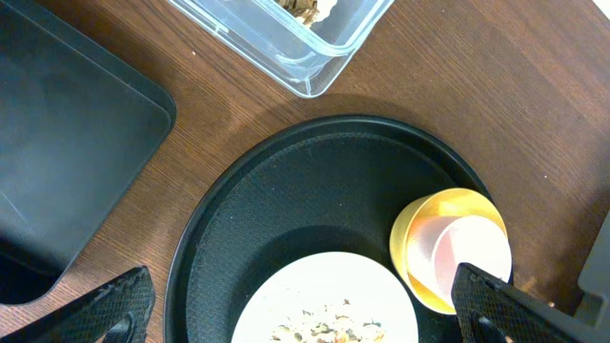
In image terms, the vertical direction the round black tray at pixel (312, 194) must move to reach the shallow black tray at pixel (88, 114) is up.
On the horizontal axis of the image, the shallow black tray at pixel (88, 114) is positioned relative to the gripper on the left.
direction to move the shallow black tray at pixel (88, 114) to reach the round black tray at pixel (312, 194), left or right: right
